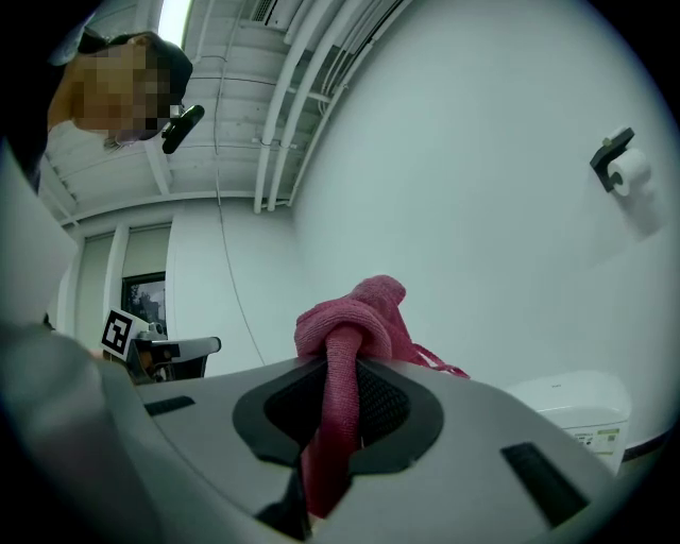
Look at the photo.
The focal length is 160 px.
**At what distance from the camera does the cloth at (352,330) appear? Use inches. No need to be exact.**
4 in

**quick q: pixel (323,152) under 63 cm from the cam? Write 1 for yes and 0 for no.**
0

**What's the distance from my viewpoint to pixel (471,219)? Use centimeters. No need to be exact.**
46 cm

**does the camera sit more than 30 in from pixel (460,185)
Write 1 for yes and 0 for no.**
0

